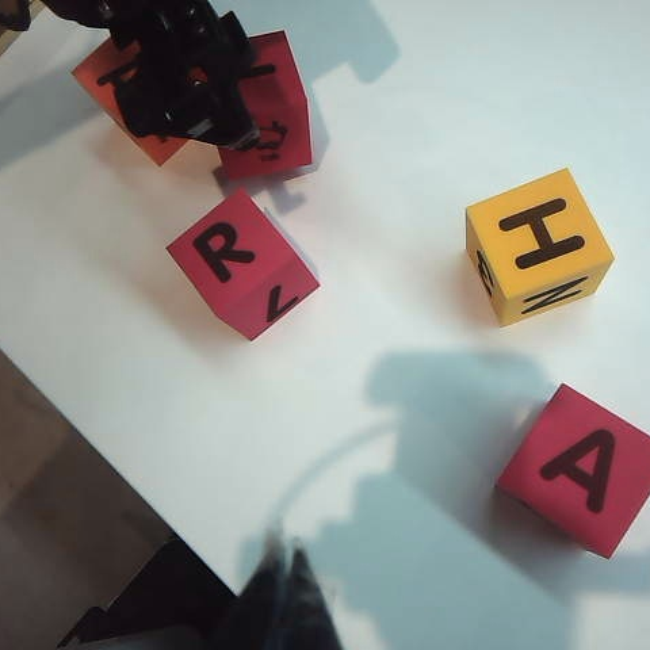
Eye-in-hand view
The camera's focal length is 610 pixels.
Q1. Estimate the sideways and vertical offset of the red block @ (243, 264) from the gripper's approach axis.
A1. 4.6 cm left / 5.4 cm down

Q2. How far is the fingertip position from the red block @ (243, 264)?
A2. 22.4 cm

